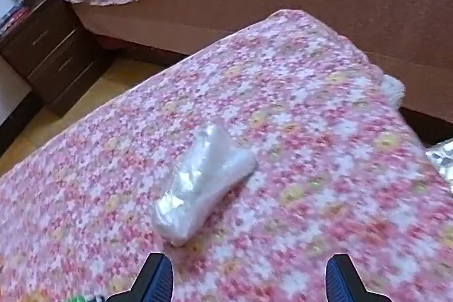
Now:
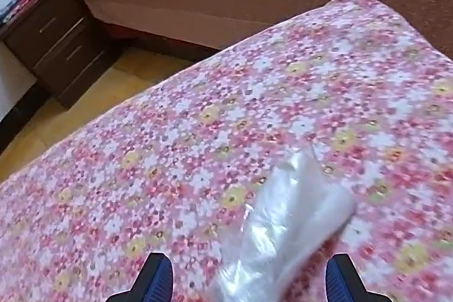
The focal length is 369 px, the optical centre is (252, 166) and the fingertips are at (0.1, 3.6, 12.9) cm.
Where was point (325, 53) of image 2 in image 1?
[255, 58]
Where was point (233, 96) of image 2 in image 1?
[186, 94]
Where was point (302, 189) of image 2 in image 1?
[213, 150]
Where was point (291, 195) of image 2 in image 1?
[204, 151]
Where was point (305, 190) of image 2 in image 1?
[215, 150]
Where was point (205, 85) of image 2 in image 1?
[168, 87]
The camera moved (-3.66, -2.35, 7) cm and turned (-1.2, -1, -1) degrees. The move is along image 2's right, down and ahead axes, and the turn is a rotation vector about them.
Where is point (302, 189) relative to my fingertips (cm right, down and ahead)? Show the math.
In image 1: (213, 150)
Lens distortion: small
With the camera's turn undone = (213, 150) rotated by (1.2, 1, 1) degrees = (220, 142)
Parallax in x = 220 - 302 = -82 px
Pixels from centre = 220 - 252 = -32 px
Depth = (focal length × move right - pixels from centre × move ahead) / parallax = (369 × (-3.66) - (-32) × 7) / (-82) = (-1350.54 - (-224)) / (-82) = -1126.54 / (-82) = 13.7 cm
Right of the camera = (x - centre x) × depth / focal length = (302 - 252) × 13.7 / 369 = 1.9 cm
Down from the camera = (y - centre y) × depth / focal length = (189 - 166) × 13.7 / 369 = 0.9 cm
From the fingertips = (right, down, depth) - fingertips = (1.9, 0.9, 13.7) - (0.1, 3.6, 12.9) = (1.8, -2.7, 0.8) cm
Between the fingers? no
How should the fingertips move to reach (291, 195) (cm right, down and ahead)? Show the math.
In image 1: (204, 151)
Lens distortion: small
With the camera's turn undone = (204, 151) rotated by (1.2, 1, 1) degrees = (211, 143)
Parallax in x = 211 - 291 = -80 px
Pixels from centre = 211 - 252 = -41 px
Depth = (focal length × move right - pixels from centre × move ahead) / parallax = (369 × (-3.66) - (-41) × 7) / (-80) = (-1350.54 - (-287)) / (-80) = -1063.54 / (-80) = 13.3 cm
Right of the camera = (x - centre x) × depth / focal length = (291 - 252) × 13.3 / 369 = 1.4 cm
Down from the camera = (y - centre y) × depth / focal length = (195 - 166) × 13.3 / 369 = 1.0 cm
From the fingertips = (right, down, depth) - fingertips = (1.4, 1.0, 13.3) - (0.1, 3.6, 12.9) = (1.3, -2.6, 0.4) cm
Between the fingers? no
